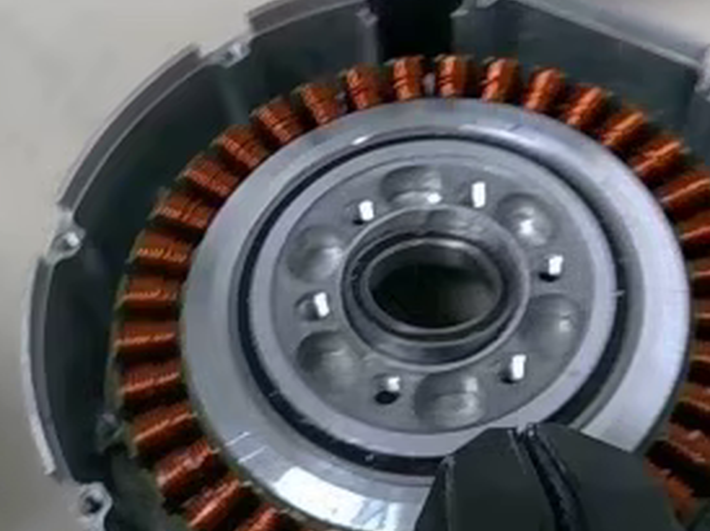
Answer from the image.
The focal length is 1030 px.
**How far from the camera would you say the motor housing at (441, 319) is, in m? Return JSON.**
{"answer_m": 0.129}

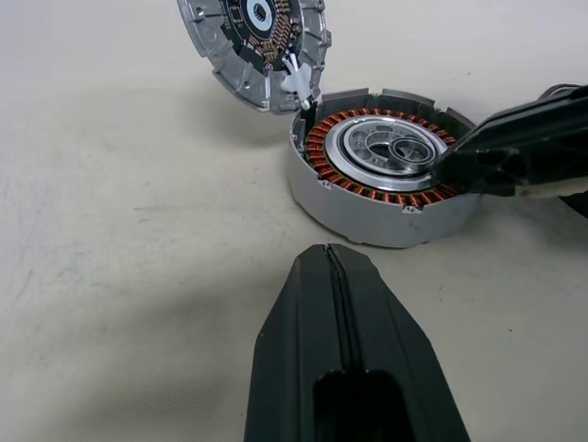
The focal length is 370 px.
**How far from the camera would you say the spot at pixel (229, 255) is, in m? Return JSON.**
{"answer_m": 0.152}

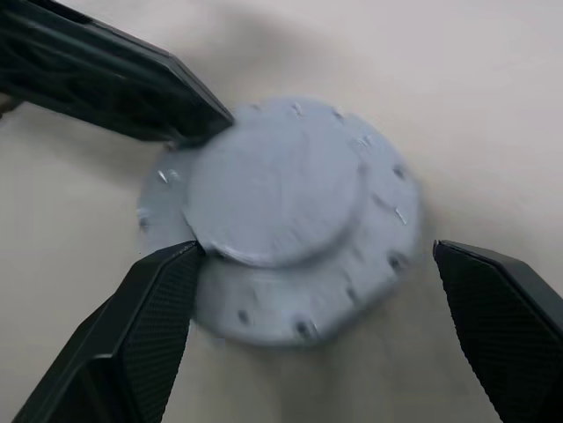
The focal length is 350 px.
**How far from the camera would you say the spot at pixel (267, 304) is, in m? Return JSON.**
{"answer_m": 0.090}

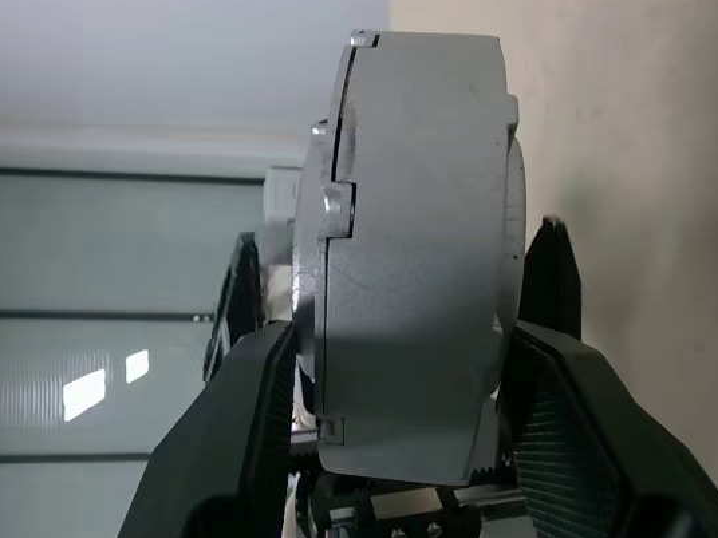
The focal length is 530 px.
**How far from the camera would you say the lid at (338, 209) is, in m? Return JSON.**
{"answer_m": 0.080}

